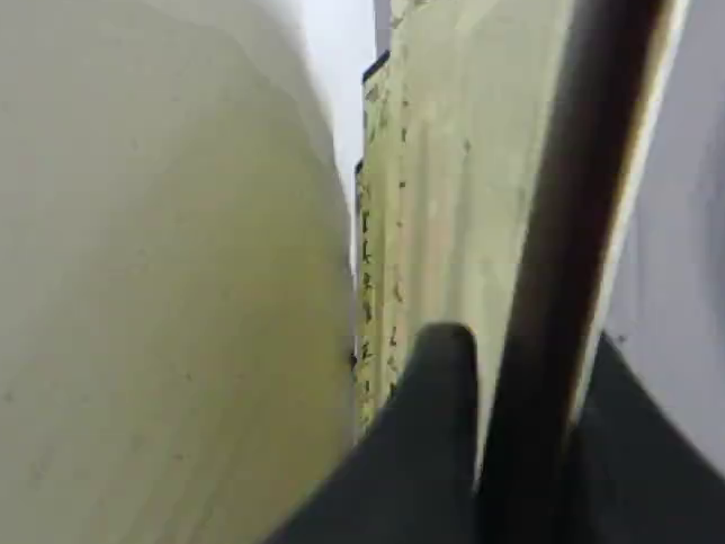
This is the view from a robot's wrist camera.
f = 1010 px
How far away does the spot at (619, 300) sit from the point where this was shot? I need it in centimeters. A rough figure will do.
Approximately 148 centimetres
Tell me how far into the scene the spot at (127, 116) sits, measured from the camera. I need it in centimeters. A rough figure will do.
Approximately 22 centimetres
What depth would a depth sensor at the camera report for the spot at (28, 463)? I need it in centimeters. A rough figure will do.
Approximately 21 centimetres
